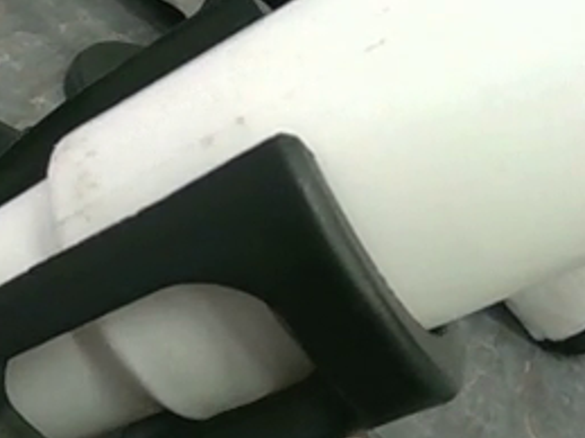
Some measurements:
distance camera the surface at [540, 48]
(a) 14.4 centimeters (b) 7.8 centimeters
b
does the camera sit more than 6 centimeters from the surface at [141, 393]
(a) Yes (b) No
a
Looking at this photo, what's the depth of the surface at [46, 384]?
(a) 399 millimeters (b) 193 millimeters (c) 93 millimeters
c
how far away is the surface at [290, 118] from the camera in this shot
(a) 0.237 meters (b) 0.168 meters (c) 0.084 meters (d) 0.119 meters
c
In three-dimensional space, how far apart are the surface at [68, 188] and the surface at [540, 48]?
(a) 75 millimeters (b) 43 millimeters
b
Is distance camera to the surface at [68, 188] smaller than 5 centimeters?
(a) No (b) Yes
a
